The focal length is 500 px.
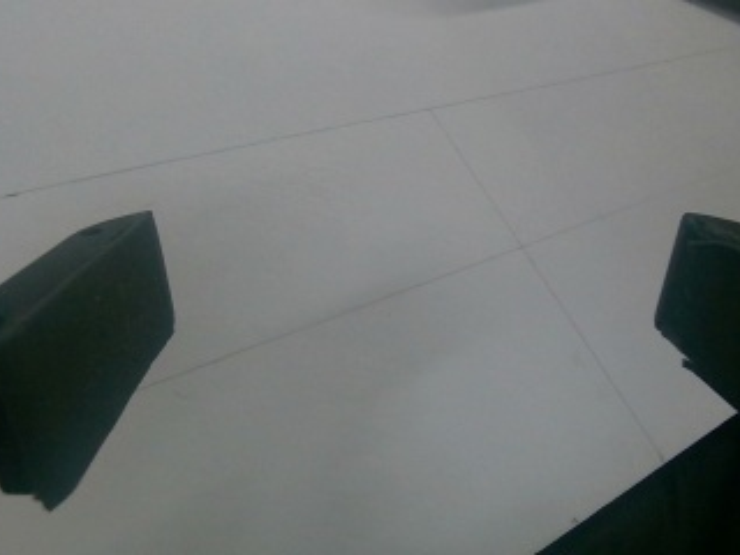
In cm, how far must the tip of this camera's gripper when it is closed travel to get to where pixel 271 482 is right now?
10.0

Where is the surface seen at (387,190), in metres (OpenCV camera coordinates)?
(0.009, -0.041, 0.237)

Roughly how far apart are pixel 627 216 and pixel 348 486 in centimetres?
20.1

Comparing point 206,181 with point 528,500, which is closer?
point 528,500

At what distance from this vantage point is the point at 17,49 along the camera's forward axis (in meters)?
0.230

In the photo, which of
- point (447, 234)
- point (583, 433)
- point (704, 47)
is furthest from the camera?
point (704, 47)

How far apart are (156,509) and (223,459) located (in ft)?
0.078

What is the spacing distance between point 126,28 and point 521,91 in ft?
0.710

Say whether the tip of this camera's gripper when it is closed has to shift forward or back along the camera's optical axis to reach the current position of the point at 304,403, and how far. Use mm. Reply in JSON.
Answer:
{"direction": "forward", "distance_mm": 73}

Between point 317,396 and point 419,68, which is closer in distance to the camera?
point 317,396

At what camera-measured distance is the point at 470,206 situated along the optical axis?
243mm

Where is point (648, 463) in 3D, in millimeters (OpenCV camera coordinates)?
(112, 75, 198)

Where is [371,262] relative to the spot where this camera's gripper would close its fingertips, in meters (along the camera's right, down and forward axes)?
(-0.007, -0.002, 0.108)

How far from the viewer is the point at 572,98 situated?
0.302m

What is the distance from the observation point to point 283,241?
0.212 metres

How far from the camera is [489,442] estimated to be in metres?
0.188

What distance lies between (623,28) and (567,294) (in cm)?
24.1

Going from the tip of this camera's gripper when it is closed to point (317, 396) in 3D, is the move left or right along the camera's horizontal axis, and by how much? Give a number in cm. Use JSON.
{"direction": "left", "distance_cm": 2.6}

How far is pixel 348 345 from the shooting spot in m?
0.195

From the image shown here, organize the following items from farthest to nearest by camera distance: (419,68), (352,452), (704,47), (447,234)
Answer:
(704,47) → (419,68) → (447,234) → (352,452)

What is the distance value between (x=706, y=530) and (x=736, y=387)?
157 millimetres

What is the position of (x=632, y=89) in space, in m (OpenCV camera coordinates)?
(0.171, -0.122, 0.320)

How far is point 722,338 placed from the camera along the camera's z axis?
75mm

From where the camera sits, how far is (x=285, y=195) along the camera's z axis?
8.78 inches

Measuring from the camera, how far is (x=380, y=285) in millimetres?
211

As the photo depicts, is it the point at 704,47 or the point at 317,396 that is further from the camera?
the point at 704,47
